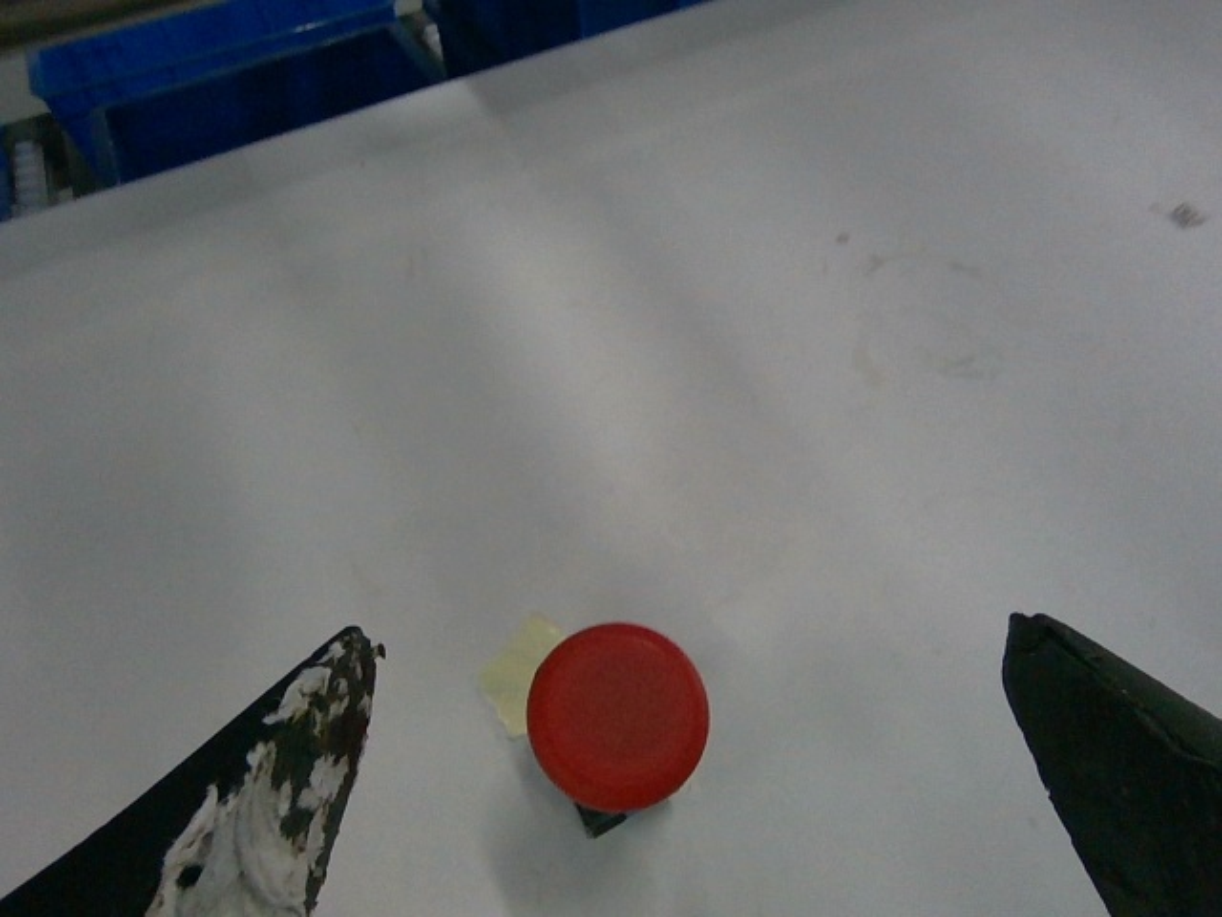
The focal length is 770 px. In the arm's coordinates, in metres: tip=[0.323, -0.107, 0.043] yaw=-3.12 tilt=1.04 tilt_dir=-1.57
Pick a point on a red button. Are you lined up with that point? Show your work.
Red button: at (615, 715)
Spot straight below the gripper: (667, 744)
Gap right in the image ≈ -0.010 m
Gap up in the image ≈ 0.005 m
Image right, in the arm's axes = (cos(yaw), sin(yaw)) = (cos(-3.12), sin(-3.12)) = (-1.000, -0.022)
Image up, in the arm's axes = (-sin(yaw), cos(yaw)) = (0.022, -1.000)
Move = gap right × image right + gap up × image up = -0.010 × (-1.000, -0.022) + 0.005 × (0.022, -1.000) = (0.010, -0.005) m
Goal = tip + move = (0.323, -0.107) + (0.010, -0.005) = (0.333, -0.112) m
Length of the move = √(0.010² + (-0.005)²) = 0.011 m
Lined up (within 0.02 m)? 0.011 < 0.02, so yes
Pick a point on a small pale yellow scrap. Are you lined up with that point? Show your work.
Small pale yellow scrap: at (510, 671)
Spot straight below the gripper: (667, 744)
Gap right in the image ≈ -0.041 m
Gap up in the image ≈ 0.034 m
Image right, in the arm's axes = (cos(yaw), sin(yaw)) = (cos(-3.12), sin(-3.12)) = (-1.000, -0.022)
Image up, in the arm's axes = (-sin(yaw), cos(yaw)) = (0.022, -1.000)
Move = gap right × image right + gap up × image up = -0.041 × (-1.000, -0.022) + 0.034 × (0.022, -1.000) = (0.042, -0.033) m
Goal = tip + move = (0.323, -0.107) + (0.042, -0.033) = (0.365, -0.140) m
Length of the move = √(0.042² + (-0.033)²) = 0.053 m
Lined up (within 0.02 m)? 0.053 ≥ 0.02, so no
